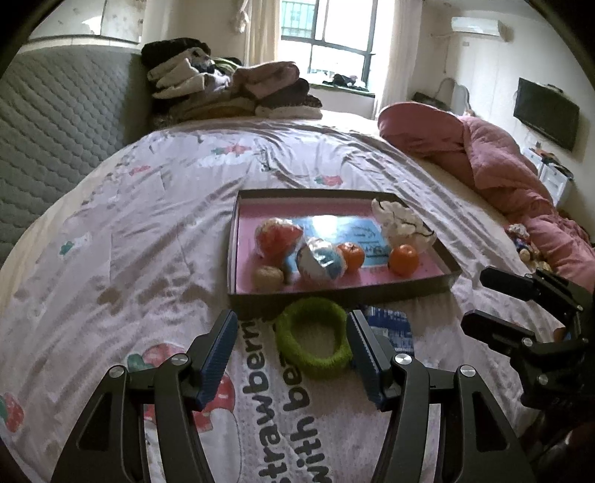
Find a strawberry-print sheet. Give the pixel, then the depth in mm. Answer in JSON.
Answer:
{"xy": [167, 242], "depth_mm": 293}

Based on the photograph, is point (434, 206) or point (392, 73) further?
point (392, 73)

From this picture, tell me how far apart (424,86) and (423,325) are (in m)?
3.549

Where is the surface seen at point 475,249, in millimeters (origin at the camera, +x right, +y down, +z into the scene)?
(357, -12, 347)

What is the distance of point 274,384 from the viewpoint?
0.175 m

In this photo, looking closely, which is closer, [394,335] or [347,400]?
[347,400]

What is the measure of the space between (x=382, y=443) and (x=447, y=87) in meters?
3.818

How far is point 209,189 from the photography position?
0.416 m

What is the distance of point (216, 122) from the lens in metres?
0.816

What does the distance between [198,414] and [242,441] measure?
1.66 inches

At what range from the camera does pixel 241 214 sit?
0.364 m

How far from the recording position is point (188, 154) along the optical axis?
21.76 inches

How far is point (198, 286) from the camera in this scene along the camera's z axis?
251 millimetres

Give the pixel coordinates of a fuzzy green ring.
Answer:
(312,338)

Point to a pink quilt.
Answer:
[502, 175]

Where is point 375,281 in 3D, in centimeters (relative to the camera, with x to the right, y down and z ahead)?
(10.1, 3.3, 27.4)

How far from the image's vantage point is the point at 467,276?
0.293 metres

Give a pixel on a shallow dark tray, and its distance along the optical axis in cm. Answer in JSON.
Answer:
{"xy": [335, 294], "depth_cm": 22.4}

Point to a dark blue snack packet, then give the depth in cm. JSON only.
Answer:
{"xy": [391, 327], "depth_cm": 19.5}

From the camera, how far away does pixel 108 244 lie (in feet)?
0.901

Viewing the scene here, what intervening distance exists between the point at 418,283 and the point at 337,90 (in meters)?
2.996

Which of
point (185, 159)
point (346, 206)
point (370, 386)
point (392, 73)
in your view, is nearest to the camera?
point (370, 386)
